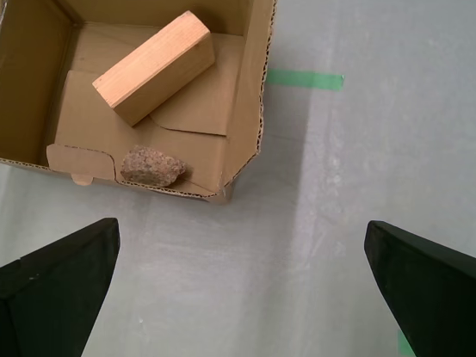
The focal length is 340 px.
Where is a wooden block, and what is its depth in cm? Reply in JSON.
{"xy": [153, 72], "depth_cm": 33.1}
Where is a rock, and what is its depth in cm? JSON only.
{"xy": [145, 166], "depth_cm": 35.4}
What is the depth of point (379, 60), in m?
0.38
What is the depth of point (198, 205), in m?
0.37
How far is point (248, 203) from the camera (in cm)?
36.4
